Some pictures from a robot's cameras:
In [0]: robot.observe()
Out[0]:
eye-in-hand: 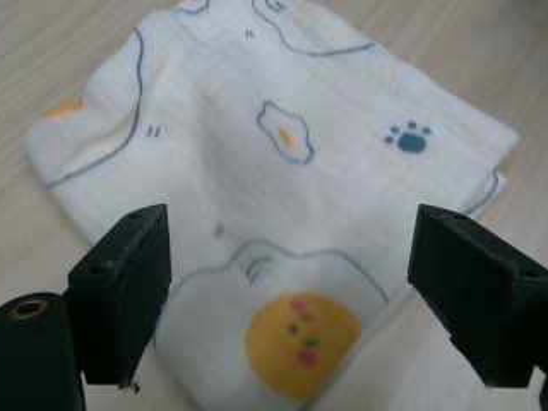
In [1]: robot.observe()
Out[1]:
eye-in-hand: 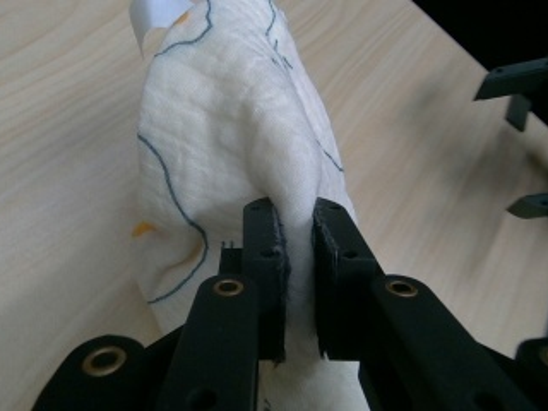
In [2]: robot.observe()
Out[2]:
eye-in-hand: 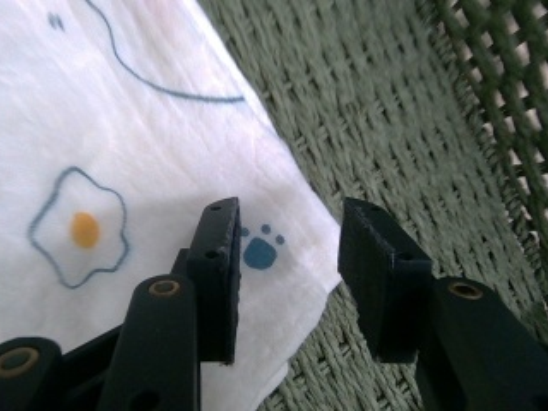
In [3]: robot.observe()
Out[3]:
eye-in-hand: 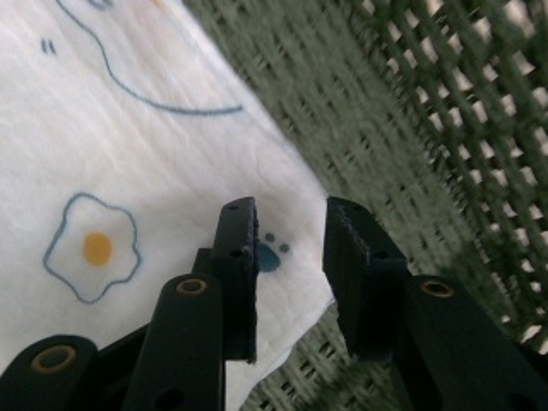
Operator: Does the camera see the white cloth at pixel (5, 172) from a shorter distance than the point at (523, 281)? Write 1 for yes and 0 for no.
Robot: 1
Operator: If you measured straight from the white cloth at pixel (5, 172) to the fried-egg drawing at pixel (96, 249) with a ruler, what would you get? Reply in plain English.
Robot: The white cloth at pixel (5, 172) and the fried-egg drawing at pixel (96, 249) are 3.2 centimeters apart.
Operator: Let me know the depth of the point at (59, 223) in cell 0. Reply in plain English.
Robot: The camera is separated from the point at (59, 223) in cell 0 by 14.1 centimeters.
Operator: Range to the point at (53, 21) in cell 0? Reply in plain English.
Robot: From where the picture was taken, the point at (53, 21) in cell 0 is about 19.1 centimeters away.
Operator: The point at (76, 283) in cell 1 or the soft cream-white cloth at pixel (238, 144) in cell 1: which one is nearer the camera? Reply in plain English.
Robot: Looking at the point at (76, 283) in cell 1 and the soft cream-white cloth at pixel (238, 144) in cell 1, what sits nearer the lens is the soft cream-white cloth at pixel (238, 144) in cell 1.
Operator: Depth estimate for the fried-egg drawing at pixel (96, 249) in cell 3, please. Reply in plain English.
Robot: The fried-egg drawing at pixel (96, 249) in cell 3 has a depth from the camera of 11.0 centimeters.
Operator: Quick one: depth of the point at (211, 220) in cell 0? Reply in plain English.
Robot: From where the picture was taken, the point at (211, 220) in cell 0 is about 14.1 centimeters away.
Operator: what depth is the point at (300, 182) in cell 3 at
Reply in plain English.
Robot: Along the camera's viewing axis, the point at (300, 182) in cell 3 is 13.4 centimeters out.
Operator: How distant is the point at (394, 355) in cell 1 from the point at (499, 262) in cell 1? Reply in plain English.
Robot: The vector from the point at (499, 262) in cell 1 to the point at (394, 355) in cell 1 has a length of 24.8 centimeters.
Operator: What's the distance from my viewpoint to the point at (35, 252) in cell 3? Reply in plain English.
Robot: The camera depth at the point at (35, 252) in cell 3 is 10.3 centimeters.
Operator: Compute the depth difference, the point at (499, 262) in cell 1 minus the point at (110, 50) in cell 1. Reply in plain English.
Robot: Along the optical axis, the point at (499, 262) in cell 1 is offset behind the point at (110, 50) in cell 1 by 5.6 centimeters.
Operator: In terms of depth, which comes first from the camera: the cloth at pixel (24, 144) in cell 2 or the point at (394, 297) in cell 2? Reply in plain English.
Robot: Comparing the cloth at pixel (24, 144) in cell 2 with the point at (394, 297) in cell 2, the nearer to the camera is the point at (394, 297) in cell 2.
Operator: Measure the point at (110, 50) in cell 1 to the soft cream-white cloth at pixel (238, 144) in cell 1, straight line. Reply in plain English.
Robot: The straight-line distance between the point at (110, 50) in cell 1 and the soft cream-white cloth at pixel (238, 144) in cell 1 is 15.3 centimeters.
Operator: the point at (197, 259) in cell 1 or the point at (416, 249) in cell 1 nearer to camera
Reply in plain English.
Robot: Comparing the point at (197, 259) in cell 1 with the point at (416, 249) in cell 1, the nearer to the camera is the point at (197, 259) in cell 1.
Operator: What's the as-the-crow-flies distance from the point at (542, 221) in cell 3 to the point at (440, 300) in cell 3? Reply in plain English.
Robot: As the crow flies, the point at (542, 221) in cell 3 to the point at (440, 300) in cell 3 is 9.9 centimeters.
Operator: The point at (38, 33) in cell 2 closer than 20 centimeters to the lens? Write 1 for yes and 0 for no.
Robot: 1
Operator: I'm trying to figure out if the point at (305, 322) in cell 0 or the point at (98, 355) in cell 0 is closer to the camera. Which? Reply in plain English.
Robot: Between the point at (305, 322) in cell 0 and the point at (98, 355) in cell 0, the one closer to the camera is the point at (98, 355) in cell 0.
